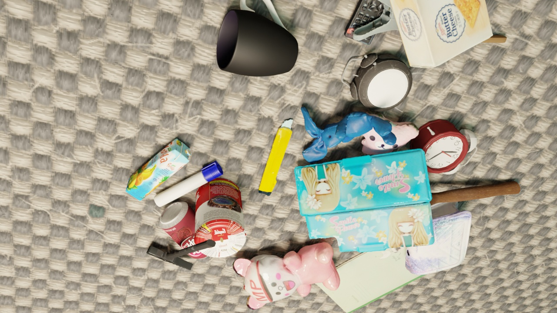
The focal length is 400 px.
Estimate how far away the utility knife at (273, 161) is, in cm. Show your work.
Edges: (288, 119), (264, 194)
Real span parallel to the image plane ~ 14.2 cm
Span in the image = sqrt((288 - 264)**2 + (194 - 119)**2) = 79 px
Depth = focal length * real span / span in the image = 400 * 14.2 / 79 = 71.9 cm
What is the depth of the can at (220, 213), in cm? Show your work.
Edges: (220, 178), (220, 257)
Real span parallel to the image plane ~ 14.2 cm
Span in the image = 257 - 178 = 79 px
Depth = focal length * real span / span in the image = 400 * 14.2 / 79 = 71.9 cm
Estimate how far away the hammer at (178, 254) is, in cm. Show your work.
Edges: (146, 251), (214, 246)
Real span parallel to the image plane ~ 11.6 cm
Span in the image = sqrt((214 - 146)**2 + (251 - 246)**2) = 68 px
Depth = focal length * real span / span in the image = 400 * 11.6 / 68 = 68.2 cm
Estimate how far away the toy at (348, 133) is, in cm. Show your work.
Edges: (305, 129), (392, 126)
Real span parallel to the image plane ~ 14.4 cm
Span in the image = sqrt((392 - 305)**2 + (129 - 126)**2) = 87 px
Depth = focal length * real span / span in the image = 400 * 14.4 / 87 = 66.2 cm
